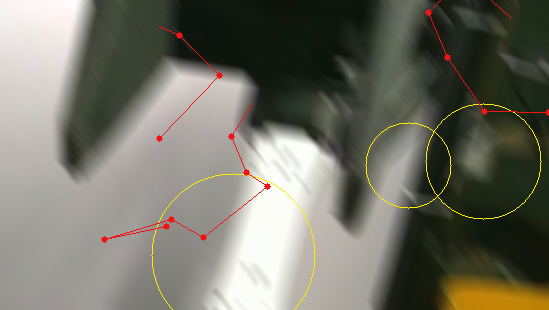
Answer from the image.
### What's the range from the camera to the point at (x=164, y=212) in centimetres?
That's 72.1cm.

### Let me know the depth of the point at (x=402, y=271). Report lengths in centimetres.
The point at (x=402, y=271) sits about 78.5cm away.

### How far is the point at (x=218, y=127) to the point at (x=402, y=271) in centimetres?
That's roughly 28.1cm.

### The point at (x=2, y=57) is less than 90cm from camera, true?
yep

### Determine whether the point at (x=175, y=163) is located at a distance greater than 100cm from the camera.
nope

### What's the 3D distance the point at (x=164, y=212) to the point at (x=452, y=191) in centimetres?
approx 33.7cm

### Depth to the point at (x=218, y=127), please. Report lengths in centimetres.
71.1cm or so.

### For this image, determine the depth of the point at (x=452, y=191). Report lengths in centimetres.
Approximately 78.5cm.

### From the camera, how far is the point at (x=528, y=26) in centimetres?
76.5cm.

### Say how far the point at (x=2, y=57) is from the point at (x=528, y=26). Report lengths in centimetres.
It comes to 57.2cm.

